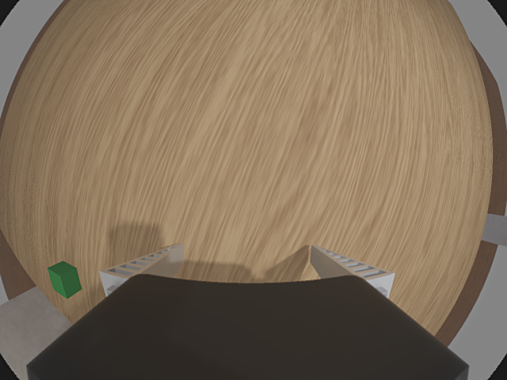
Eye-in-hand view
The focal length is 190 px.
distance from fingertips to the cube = 21 cm
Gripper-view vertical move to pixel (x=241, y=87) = Up
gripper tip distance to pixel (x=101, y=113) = 19 cm
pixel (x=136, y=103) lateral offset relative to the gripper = Left 10 cm
